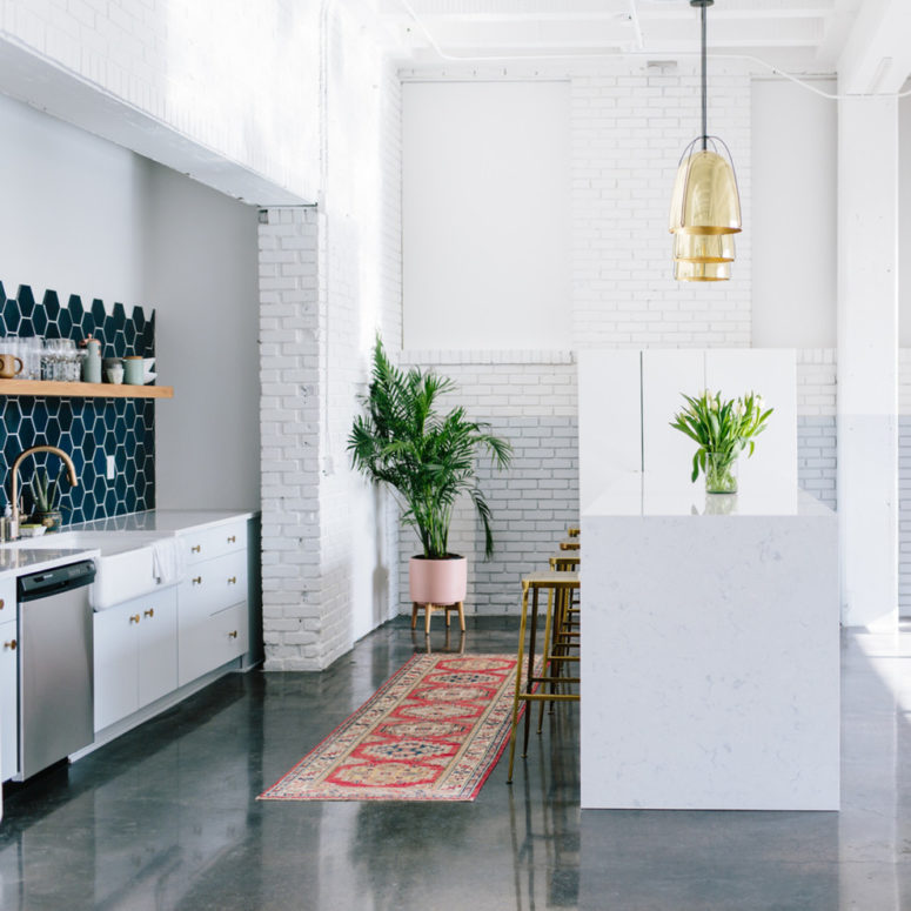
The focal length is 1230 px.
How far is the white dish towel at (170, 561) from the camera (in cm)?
618.0
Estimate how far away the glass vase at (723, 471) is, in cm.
562.1
